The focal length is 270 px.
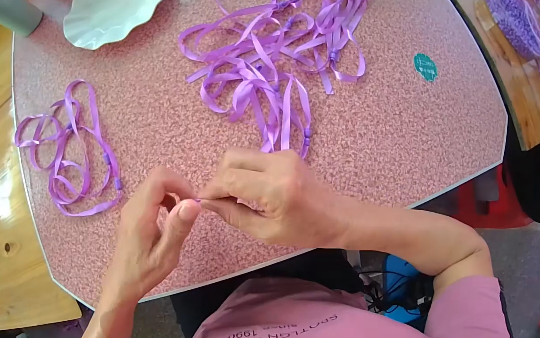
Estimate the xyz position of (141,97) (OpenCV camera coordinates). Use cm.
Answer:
(-17.1, -10.3, 33.6)

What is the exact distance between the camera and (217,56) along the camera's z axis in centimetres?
33.9

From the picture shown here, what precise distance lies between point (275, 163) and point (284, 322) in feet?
0.633

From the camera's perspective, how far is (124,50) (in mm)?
340

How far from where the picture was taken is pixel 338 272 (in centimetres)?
44.6

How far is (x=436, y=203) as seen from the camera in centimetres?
105.2

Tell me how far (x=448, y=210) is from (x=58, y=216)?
1.368 metres

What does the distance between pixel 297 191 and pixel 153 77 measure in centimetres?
26.5

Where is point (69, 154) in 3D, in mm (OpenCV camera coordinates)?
(-292, -31, 323)

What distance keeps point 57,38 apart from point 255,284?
22.45 inches

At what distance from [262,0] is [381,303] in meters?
0.772

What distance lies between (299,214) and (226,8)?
0.317m

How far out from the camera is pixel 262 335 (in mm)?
262

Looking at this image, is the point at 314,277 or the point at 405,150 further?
the point at 314,277

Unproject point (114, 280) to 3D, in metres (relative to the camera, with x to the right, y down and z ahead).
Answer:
(-0.144, 0.103, 0.209)

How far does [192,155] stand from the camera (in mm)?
331

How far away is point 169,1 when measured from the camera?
34.8 centimetres

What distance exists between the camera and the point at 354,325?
23.5 centimetres

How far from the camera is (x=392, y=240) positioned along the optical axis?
0.252 m
